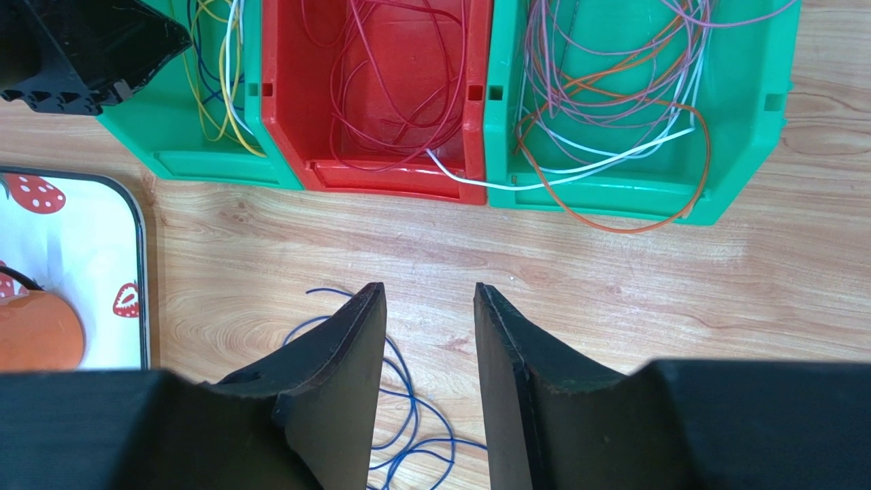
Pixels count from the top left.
<question>Swinging the camera left or right would put the strawberry-print tray at (71, 215) farther from the centre of view. Which is it?
(A) right
(B) left</question>
<answer>A</answer>
<question>Which direction, right or left, would you tug the orange mug at (41, 325) to get it farther from the middle of the image?
(A) right
(B) left</question>
<answer>B</answer>
